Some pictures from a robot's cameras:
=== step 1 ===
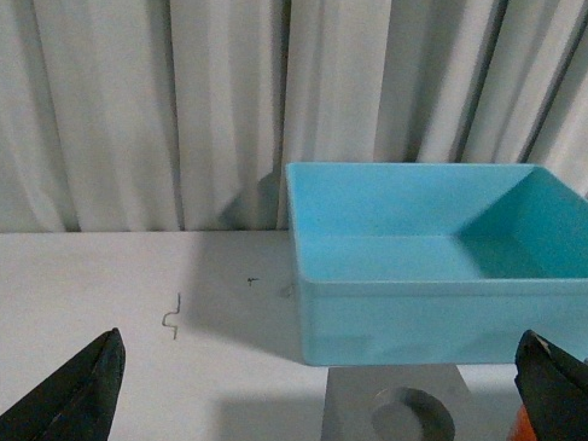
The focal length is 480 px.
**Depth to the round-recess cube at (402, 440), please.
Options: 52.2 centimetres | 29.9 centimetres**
29.9 centimetres

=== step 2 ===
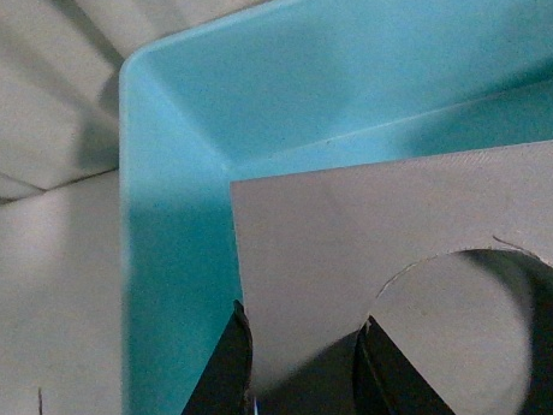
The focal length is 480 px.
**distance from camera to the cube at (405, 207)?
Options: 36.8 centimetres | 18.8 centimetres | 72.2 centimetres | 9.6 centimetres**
9.6 centimetres

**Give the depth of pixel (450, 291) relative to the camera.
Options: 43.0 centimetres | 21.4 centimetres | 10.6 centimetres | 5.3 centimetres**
10.6 centimetres

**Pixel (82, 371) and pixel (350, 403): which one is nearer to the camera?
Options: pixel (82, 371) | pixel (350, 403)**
pixel (350, 403)

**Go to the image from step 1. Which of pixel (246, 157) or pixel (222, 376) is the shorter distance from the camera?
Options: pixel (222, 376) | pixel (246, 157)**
pixel (222, 376)

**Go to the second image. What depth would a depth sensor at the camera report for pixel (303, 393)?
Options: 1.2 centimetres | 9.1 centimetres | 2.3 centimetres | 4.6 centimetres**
9.1 centimetres

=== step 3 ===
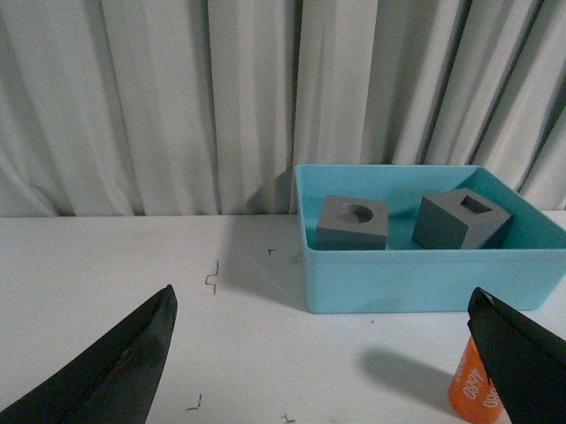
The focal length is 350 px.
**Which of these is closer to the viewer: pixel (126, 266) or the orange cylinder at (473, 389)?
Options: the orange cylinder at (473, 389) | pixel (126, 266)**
the orange cylinder at (473, 389)

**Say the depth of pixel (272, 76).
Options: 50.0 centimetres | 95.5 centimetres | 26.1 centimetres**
50.0 centimetres

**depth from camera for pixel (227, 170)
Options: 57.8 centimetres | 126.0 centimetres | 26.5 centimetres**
57.8 centimetres

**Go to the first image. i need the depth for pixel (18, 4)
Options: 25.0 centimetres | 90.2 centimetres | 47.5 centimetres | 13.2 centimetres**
47.5 centimetres

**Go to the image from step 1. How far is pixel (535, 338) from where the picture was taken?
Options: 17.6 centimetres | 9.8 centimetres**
9.8 centimetres

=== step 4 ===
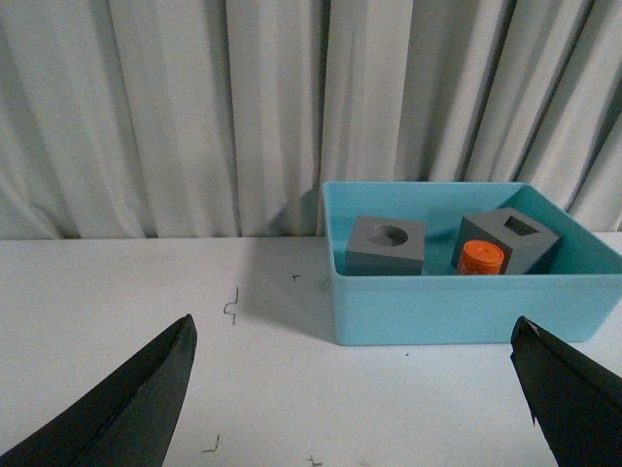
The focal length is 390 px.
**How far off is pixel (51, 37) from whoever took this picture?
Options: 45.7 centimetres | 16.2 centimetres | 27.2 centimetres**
45.7 centimetres

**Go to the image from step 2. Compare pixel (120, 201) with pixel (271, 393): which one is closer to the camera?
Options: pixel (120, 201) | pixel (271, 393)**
pixel (271, 393)

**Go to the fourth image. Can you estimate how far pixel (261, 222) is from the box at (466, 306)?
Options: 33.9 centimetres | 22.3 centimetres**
33.9 centimetres

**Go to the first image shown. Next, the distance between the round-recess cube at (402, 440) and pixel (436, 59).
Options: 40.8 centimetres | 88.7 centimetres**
40.8 centimetres

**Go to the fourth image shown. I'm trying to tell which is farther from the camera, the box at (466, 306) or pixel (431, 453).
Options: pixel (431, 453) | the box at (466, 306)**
the box at (466, 306)

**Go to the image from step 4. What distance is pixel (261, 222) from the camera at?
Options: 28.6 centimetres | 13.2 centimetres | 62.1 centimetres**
62.1 centimetres

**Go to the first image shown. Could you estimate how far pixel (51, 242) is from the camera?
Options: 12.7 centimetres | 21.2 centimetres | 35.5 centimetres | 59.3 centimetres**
59.3 centimetres

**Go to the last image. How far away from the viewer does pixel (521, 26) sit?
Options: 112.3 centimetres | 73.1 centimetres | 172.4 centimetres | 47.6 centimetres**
47.6 centimetres

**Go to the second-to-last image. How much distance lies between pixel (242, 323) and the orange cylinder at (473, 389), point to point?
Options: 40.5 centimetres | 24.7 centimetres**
24.7 centimetres

